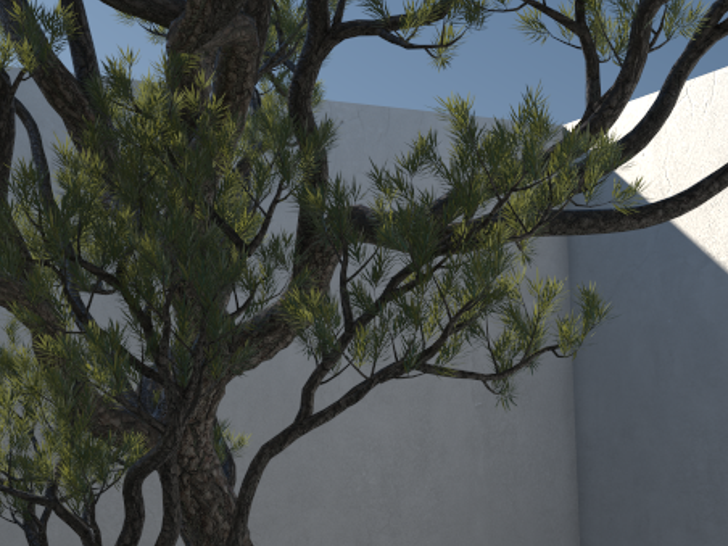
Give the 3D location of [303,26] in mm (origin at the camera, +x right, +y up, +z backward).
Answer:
(-125, 503, -3068)

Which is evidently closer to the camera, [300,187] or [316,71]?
[300,187]

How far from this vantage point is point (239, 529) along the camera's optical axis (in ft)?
5.71

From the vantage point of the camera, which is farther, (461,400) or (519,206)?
(461,400)

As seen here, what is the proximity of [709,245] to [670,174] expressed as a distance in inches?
14.9

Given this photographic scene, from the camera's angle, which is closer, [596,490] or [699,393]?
[699,393]

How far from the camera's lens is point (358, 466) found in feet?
19.2

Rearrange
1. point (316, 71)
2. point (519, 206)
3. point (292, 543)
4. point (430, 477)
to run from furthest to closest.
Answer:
point (430, 477), point (292, 543), point (316, 71), point (519, 206)

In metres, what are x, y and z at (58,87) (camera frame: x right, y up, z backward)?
(-0.47, 0.28, -2.26)

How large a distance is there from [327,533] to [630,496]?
53.8 inches

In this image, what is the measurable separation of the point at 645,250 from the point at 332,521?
69.2 inches

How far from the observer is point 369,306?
1.77m

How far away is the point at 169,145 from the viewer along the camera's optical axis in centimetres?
180

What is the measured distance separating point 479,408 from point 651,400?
29.0 inches

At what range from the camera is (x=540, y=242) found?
6.49 meters

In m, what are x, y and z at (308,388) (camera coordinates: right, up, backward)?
(-0.07, -0.14, -1.73)

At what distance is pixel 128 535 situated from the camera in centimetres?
182

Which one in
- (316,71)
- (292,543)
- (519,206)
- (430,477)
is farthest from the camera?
(430,477)

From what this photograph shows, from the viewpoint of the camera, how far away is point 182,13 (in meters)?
1.63

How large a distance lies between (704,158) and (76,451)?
4496 mm

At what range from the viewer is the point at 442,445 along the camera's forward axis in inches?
239

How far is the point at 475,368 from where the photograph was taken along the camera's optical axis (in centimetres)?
621

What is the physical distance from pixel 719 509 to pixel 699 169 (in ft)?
4.50
